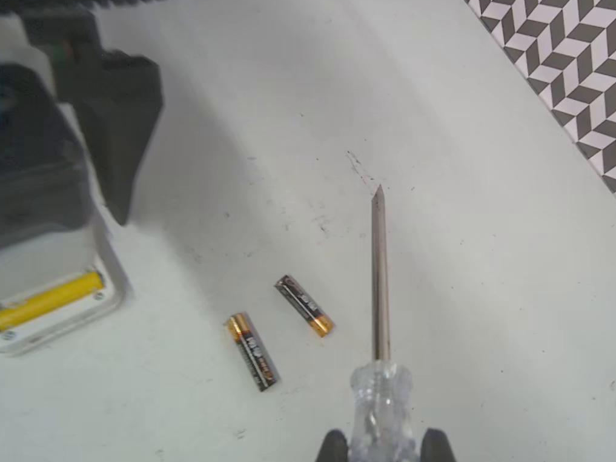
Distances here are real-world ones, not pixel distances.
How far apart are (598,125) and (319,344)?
1.364ft

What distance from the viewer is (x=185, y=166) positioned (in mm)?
286

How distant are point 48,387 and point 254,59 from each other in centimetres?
25.5

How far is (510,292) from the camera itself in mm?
313

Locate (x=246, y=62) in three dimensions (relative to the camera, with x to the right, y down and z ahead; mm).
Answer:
(-46, -129, 343)

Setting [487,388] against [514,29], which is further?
[514,29]

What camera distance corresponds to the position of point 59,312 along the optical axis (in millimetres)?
222

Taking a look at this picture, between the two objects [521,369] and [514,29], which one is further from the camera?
[514,29]

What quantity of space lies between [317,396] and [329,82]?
0.247 metres

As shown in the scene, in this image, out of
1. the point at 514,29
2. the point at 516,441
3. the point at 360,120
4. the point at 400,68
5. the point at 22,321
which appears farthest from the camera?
the point at 514,29

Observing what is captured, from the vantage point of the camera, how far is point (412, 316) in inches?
11.06

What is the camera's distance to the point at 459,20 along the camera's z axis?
0.478m

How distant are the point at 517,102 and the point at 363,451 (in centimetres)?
45.7

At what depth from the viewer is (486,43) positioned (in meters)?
0.476

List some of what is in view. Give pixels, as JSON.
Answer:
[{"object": "screwdriver", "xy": [381, 273]}]

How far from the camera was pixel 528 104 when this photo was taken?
438 millimetres

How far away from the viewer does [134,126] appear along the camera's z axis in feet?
0.627

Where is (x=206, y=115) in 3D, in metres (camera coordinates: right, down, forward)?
(-0.069, -0.078, 0.309)
